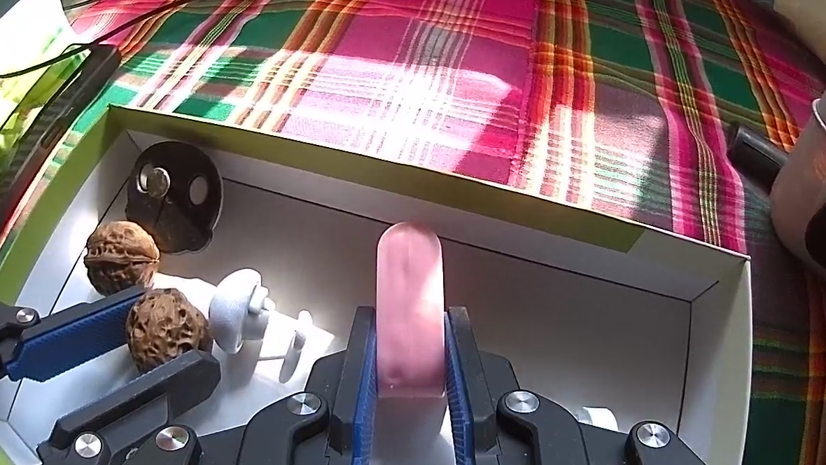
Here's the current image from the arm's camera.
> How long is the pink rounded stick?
Best guess, 48 millimetres.
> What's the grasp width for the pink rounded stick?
Maybe 18 millimetres.
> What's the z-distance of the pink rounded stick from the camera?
Roughly 115 millimetres from the viewpoint.
